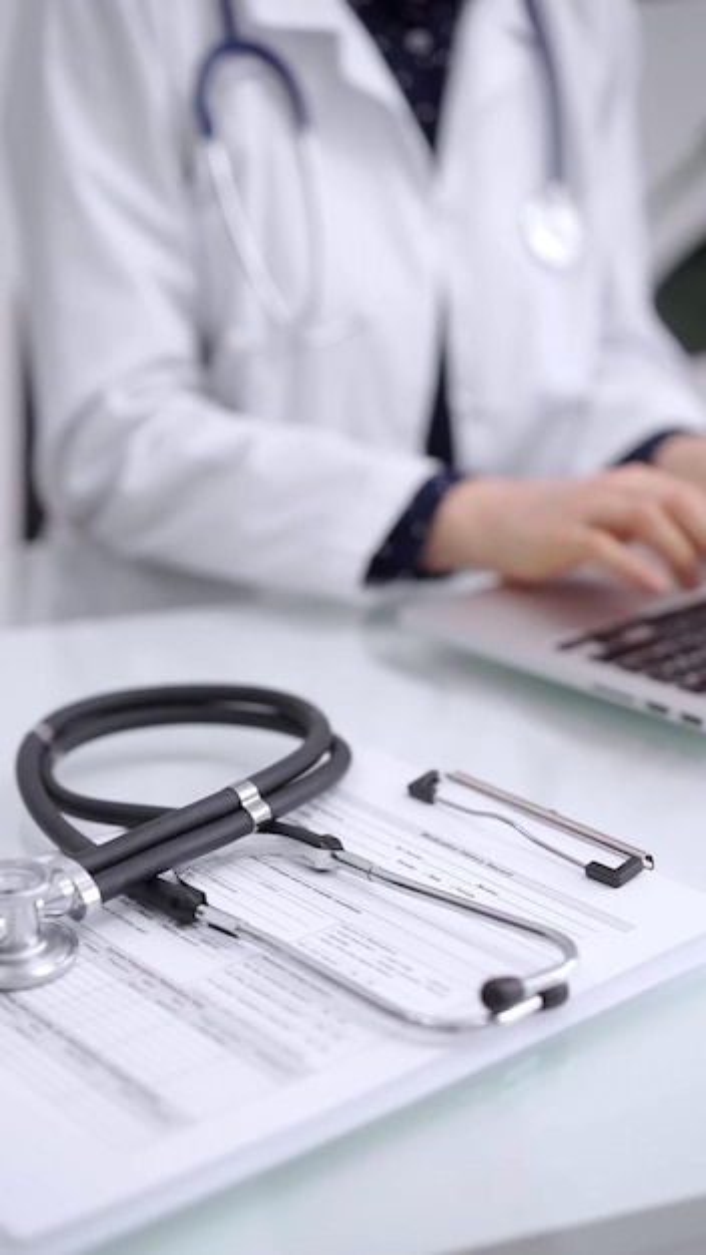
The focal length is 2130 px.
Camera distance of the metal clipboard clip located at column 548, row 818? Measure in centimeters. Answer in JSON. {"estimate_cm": 88.9}
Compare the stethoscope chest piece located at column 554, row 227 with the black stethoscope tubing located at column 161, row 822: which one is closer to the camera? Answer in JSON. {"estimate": "black stethoscope tubing"}
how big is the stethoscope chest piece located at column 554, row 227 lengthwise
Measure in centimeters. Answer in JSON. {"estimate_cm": 5.9}
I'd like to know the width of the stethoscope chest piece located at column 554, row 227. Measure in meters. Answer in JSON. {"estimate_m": 0.042}
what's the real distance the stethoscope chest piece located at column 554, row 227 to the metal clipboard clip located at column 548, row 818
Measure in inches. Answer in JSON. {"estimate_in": 27.8}
